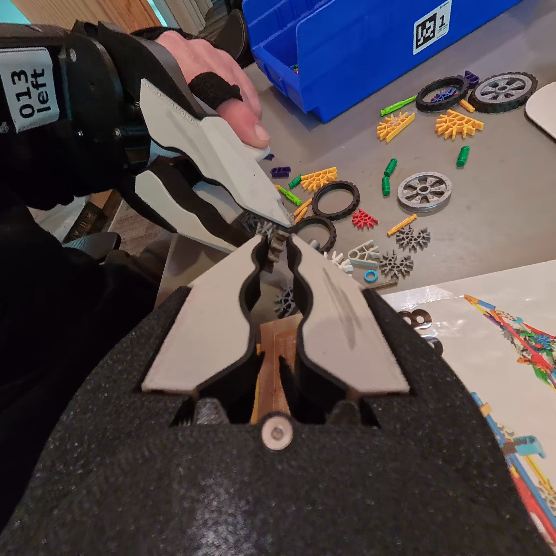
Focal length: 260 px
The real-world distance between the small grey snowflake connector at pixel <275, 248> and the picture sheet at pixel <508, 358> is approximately 13.4cm.
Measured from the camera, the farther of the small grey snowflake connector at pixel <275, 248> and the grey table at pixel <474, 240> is the grey table.
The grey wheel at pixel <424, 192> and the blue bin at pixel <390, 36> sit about 18.3cm from each other.
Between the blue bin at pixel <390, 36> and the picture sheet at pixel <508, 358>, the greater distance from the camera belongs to the blue bin.
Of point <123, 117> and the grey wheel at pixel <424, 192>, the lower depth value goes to point <123, 117>.
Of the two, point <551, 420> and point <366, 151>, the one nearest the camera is point <551, 420>.
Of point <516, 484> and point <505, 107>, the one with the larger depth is point <505, 107>.
